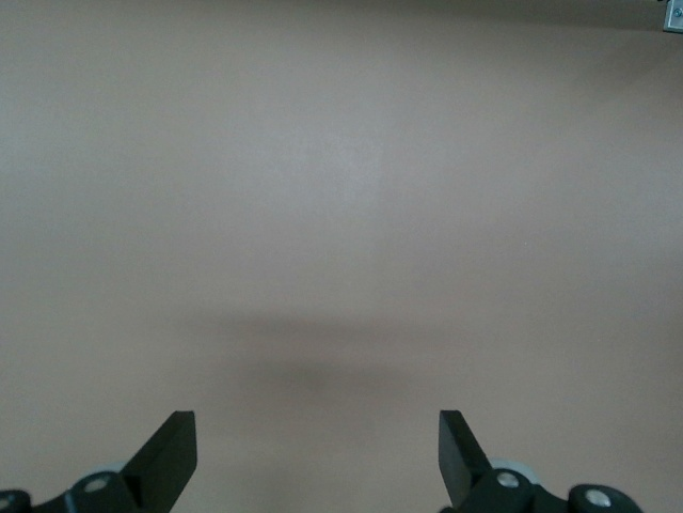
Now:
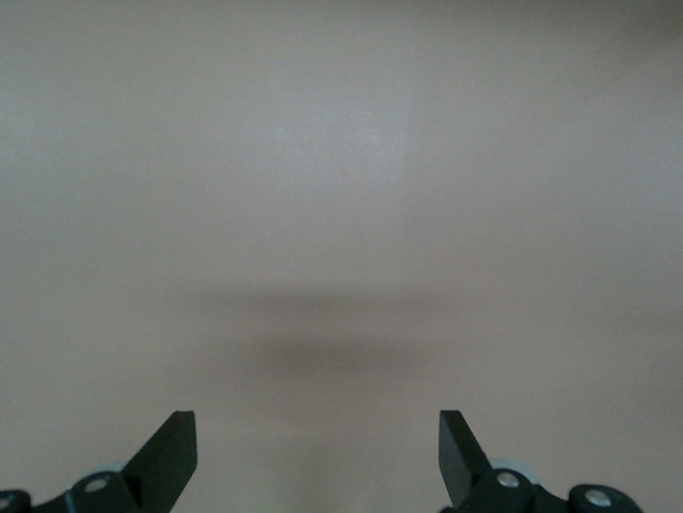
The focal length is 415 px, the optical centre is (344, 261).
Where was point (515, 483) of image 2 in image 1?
on the gripper
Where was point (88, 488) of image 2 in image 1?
on the gripper
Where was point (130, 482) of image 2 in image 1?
on the gripper
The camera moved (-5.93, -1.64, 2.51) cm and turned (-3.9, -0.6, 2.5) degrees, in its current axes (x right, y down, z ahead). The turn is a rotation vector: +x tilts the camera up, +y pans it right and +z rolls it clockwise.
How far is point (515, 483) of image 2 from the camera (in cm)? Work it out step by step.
In image 1: it moves with the camera, so can't triangulate
Depth ≈ 10.3 cm
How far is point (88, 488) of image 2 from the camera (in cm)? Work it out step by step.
In image 1: it moves with the camera, so can't triangulate
Depth ≈ 10.0 cm
